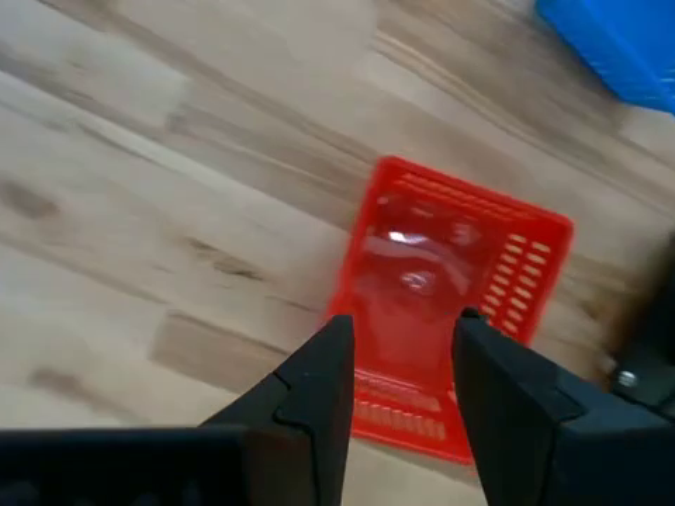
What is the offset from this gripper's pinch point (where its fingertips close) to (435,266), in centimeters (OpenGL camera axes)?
(4.7, 1.0, -18.9)

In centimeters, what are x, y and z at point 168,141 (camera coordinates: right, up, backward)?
(-10.1, 6.7, -28.2)

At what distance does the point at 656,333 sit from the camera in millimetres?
288

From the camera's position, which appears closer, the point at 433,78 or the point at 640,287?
the point at 433,78

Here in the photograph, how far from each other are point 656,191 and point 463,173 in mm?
134

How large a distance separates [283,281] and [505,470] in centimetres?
23.5

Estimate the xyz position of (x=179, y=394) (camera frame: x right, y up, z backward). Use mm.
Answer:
(-106, -96, -315)

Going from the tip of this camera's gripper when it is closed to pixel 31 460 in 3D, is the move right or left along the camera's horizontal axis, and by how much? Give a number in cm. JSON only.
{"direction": "left", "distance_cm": 4.1}

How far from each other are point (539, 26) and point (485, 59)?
0.126ft

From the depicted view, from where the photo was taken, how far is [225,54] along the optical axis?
27.2 centimetres

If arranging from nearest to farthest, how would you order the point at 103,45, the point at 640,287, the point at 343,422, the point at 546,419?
the point at 546,419 → the point at 343,422 → the point at 103,45 → the point at 640,287

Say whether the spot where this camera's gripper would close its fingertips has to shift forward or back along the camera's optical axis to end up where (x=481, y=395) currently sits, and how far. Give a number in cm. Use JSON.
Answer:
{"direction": "back", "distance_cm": 2.4}

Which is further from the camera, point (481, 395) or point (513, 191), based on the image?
point (513, 191)

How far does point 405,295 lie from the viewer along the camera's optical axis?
0.301 metres

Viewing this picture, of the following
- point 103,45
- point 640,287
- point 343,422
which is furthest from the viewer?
point 640,287

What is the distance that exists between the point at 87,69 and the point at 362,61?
6.29 inches

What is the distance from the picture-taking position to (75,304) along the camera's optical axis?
0.301 meters

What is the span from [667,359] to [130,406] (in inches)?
14.25

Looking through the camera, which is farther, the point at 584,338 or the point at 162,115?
the point at 584,338

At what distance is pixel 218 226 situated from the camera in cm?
29.2

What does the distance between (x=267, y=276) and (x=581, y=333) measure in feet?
0.729

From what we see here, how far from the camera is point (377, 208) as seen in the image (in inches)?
11.22

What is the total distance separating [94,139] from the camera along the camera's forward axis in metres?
0.281

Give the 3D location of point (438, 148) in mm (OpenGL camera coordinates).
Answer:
(64, 66, -285)

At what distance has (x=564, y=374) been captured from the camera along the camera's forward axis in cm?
7.2

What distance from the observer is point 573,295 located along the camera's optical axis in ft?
1.006

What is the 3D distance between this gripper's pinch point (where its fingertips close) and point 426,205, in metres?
0.190
